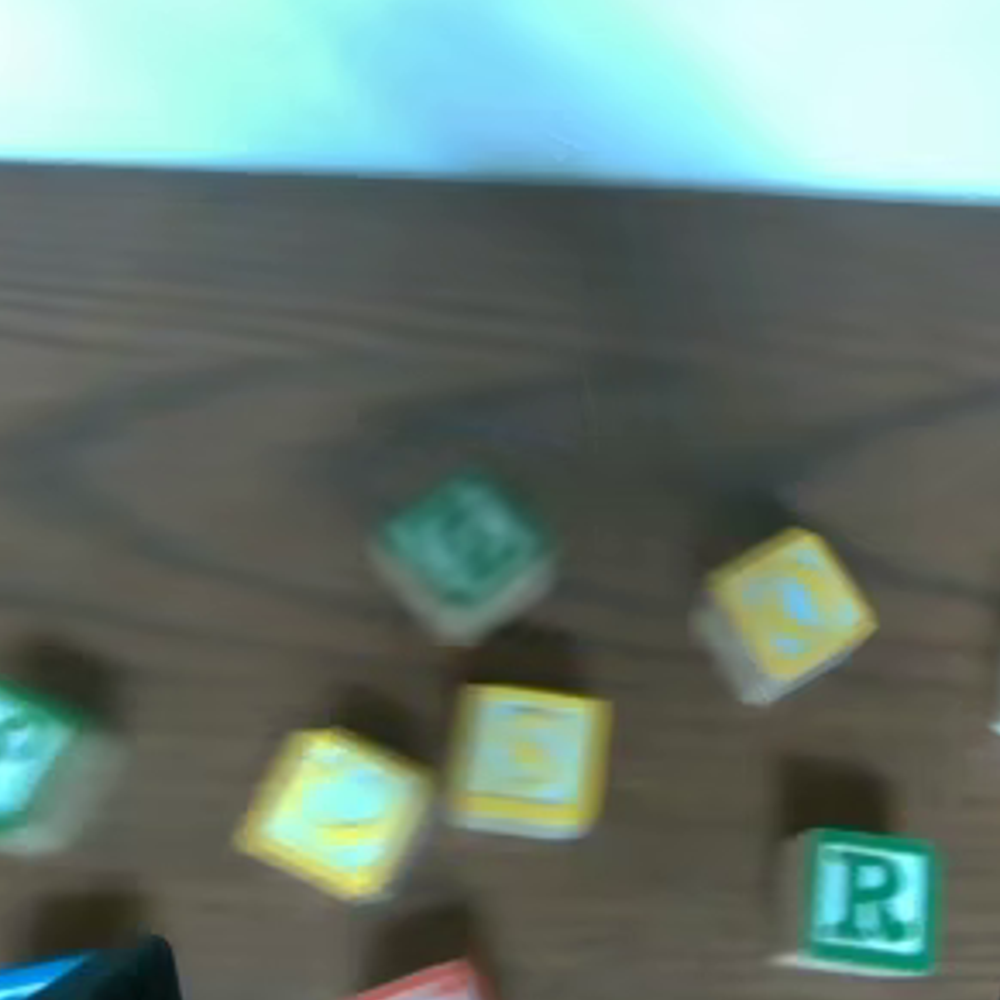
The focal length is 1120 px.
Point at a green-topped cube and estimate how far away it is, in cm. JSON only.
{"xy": [465, 548], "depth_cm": 27.3}
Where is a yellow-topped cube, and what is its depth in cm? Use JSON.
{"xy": [527, 771], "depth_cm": 25.7}
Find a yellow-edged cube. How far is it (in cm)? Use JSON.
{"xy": [778, 620], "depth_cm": 27.2}
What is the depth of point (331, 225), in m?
0.33
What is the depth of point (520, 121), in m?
0.33
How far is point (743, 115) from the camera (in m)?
0.33
